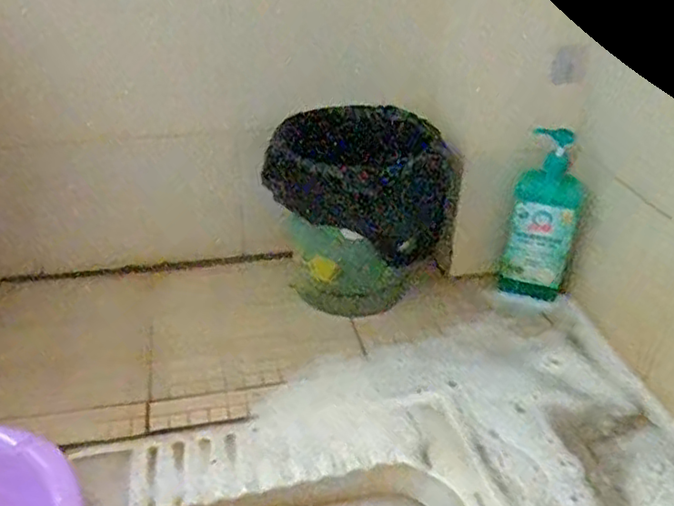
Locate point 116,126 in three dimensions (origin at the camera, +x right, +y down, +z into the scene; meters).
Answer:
(-0.321, -0.185, 0.945)

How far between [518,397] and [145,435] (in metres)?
0.484

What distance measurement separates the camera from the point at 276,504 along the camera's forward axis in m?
0.763

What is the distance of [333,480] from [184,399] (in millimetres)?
231

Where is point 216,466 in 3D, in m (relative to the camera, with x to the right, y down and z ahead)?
(-0.142, 0.253, 0.768)

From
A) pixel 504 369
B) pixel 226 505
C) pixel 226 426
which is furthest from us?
pixel 504 369

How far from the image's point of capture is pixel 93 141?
94.8 cm

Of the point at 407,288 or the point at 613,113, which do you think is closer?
the point at 613,113

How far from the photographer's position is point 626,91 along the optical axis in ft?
2.904

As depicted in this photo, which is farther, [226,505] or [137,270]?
[137,270]

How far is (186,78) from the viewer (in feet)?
3.073

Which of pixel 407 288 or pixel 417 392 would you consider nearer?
pixel 417 392

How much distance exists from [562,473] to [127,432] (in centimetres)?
52.8

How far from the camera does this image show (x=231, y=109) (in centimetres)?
100.7

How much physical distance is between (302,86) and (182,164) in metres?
0.229

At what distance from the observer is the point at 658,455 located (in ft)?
2.559

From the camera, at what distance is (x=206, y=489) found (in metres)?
0.744

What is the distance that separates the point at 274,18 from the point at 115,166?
0.336 metres

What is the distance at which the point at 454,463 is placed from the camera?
2.526 feet

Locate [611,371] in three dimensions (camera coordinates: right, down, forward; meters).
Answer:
(0.379, 0.164, 0.893)

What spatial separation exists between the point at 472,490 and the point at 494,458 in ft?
0.178

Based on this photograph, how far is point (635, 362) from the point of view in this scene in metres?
0.906

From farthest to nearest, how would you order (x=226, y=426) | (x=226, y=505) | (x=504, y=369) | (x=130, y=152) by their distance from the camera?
1. (x=130, y=152)
2. (x=504, y=369)
3. (x=226, y=426)
4. (x=226, y=505)
